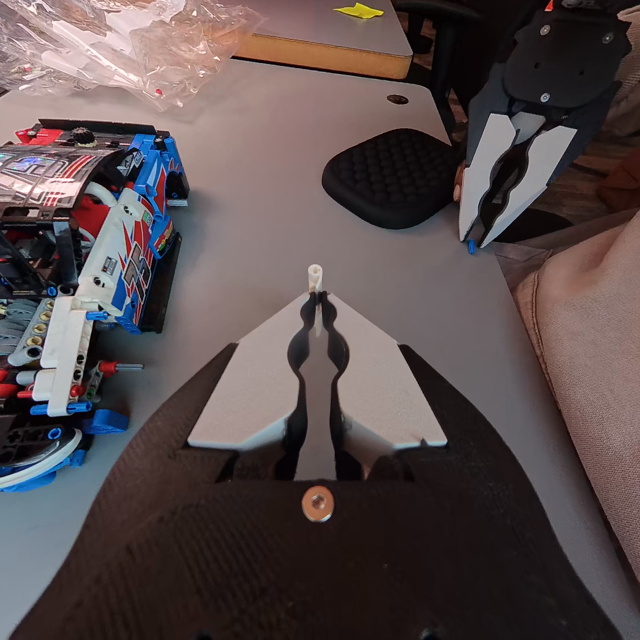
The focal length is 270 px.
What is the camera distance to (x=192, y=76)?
33.7 centimetres

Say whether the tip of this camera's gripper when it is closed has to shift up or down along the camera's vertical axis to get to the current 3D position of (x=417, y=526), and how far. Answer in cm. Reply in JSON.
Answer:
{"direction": "down", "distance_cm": 5.1}

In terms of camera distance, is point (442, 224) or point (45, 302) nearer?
point (45, 302)

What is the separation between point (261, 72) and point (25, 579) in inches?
24.41

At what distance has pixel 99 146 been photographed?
207 millimetres

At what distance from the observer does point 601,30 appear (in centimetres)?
18.6

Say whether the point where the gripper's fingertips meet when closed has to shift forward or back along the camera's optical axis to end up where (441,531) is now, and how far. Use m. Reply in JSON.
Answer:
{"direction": "back", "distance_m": 0.106}

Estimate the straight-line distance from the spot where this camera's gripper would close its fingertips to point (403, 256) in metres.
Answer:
0.135

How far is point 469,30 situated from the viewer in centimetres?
75.9

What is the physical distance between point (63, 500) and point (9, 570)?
0.094 feet

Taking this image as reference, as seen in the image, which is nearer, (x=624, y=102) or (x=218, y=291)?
(x=218, y=291)

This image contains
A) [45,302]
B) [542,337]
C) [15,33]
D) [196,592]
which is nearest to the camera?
[196,592]

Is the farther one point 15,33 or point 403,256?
point 15,33

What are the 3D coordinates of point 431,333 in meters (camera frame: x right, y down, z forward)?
(0.088, 0.011, 0.211)

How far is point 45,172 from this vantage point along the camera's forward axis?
16.0 centimetres

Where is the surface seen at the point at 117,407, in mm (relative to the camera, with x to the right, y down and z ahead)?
(-122, 53, 162)

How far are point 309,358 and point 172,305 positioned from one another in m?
0.112

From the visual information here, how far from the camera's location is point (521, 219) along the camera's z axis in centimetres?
38.9

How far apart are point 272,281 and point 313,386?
0.095m

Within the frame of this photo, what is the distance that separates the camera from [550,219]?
1.307ft

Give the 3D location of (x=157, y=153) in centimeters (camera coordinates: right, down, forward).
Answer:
(-13.4, -13.8, 22.2)

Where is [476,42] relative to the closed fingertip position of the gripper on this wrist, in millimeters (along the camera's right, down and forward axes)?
(435, -758, 594)

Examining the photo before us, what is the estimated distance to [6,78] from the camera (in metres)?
0.327

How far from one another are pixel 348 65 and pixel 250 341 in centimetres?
58.5

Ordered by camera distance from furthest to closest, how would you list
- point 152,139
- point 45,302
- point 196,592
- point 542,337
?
point 152,139, point 542,337, point 45,302, point 196,592

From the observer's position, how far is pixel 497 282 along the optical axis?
247mm

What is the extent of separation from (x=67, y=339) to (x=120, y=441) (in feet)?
0.206
